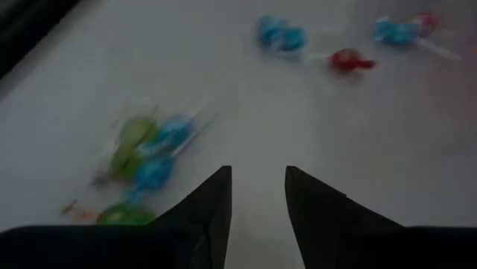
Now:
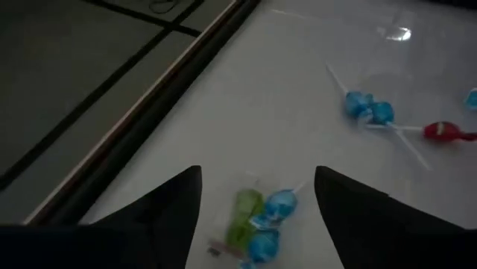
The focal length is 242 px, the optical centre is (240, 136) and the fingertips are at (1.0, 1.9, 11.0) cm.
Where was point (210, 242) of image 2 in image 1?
[97, 172]
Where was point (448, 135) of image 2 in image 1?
[351, 63]
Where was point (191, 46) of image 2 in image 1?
out of view
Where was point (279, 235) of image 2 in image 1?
[172, 160]
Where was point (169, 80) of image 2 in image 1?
out of view
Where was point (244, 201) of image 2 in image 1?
[131, 129]
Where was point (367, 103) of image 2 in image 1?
[278, 27]
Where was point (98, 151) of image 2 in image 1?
out of view
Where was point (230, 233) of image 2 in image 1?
[114, 162]
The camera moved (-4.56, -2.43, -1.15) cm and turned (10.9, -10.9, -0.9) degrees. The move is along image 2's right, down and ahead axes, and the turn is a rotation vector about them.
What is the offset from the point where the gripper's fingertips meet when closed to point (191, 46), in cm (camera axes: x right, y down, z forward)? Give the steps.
Same point in image 1: out of view, so can't triangulate
Estimated depth ≈ 29.2 cm
Right of the camera = (x - centre x) · depth / focal length = (191 - 240) · 29.2 / 242 = -5.9 cm
Down from the camera = (y - centre y) · depth / focal length = (46 - 136) · 29.2 / 242 = -10.9 cm
Offset = (right, down, depth) - fingertips = (-5.9, -10.9, 29.2) - (1.0, 1.9, 11.0) = (-6.9, -12.8, 18.2) cm
Between the fingers? no
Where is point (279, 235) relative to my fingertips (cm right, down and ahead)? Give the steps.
Same point in image 1: (172, 160)
Lens distortion: small
Without the rotation = (172, 160) rotated by (-10.9, 10.9, 0.9) degrees = (218, 206)
Parallax in x = 218 - 279 = -61 px
Pixels from centre = 218 - 240 = -22 px
Depth = (focal length · move right - pixels from centre · move ahead) / parallax = (242 · (-4.56) - (-22) · (-1.15)) / (-61) = (-1103.52 - 25.3) / (-61) = -1128.82 / (-61) = 18.5 cm
Right of the camera = (x - centre x) · depth / focal length = (279 - 240) · 18.5 / 242 = 3.0 cm
Down from the camera = (y - centre y) · depth / focal length = (235 - 136) · 18.5 / 242 = 7.6 cm
Offset = (right, down, depth) - fingertips = (3.0, 7.6, 18.5) - (1.0, 1.9, 11.0) = (2.0, 5.7, 7.5) cm
Between the fingers? no
